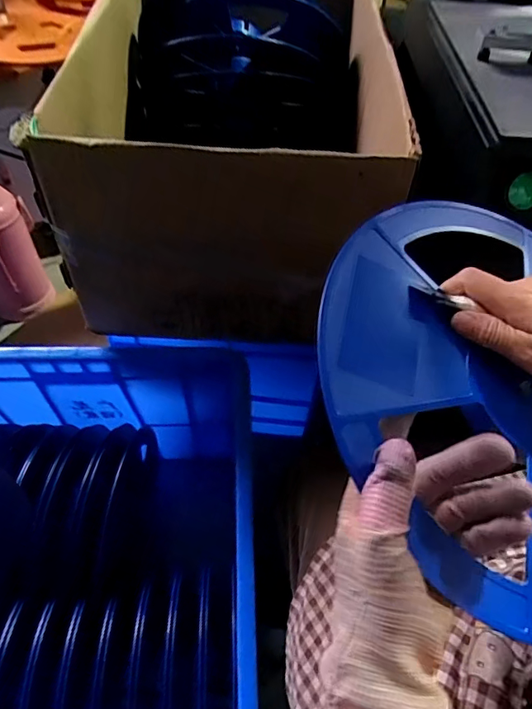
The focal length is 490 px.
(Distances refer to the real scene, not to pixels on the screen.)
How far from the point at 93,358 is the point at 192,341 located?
133 millimetres

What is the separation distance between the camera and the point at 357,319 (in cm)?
32.2

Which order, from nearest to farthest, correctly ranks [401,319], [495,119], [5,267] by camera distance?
[401,319] < [495,119] < [5,267]

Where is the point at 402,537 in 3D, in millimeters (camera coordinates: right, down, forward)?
(68, 92, 240)

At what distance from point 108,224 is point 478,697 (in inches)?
20.65

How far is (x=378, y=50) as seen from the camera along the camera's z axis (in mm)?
708

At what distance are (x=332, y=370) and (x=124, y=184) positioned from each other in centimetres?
32.2

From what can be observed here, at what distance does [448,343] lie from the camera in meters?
0.34

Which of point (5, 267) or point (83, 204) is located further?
point (5, 267)

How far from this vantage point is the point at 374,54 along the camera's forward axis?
0.73m

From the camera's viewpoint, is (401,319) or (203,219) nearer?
(401,319)

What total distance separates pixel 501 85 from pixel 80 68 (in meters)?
0.47

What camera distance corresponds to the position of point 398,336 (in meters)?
0.33

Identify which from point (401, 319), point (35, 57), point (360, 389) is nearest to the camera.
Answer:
point (360, 389)

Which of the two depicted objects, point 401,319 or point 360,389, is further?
point 401,319

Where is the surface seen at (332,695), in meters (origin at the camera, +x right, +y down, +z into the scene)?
(0.032, 0.166, 0.227)

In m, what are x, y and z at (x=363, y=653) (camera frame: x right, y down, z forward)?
(0.048, 0.145, 0.228)

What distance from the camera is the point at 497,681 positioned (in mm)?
304

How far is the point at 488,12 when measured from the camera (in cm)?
69.7

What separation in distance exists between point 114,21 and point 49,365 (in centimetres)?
48.4

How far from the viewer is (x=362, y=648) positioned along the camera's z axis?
0.749 ft

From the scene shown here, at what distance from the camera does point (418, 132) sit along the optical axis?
51.6 cm

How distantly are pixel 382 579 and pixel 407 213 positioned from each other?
0.871 feet
